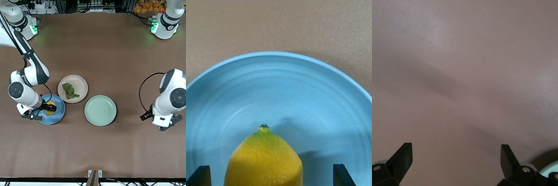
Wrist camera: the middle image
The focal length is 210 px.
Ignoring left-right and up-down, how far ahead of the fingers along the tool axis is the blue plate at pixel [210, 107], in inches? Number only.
1.0
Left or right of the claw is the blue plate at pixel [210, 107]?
left
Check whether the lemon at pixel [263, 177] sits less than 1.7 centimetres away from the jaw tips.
nope
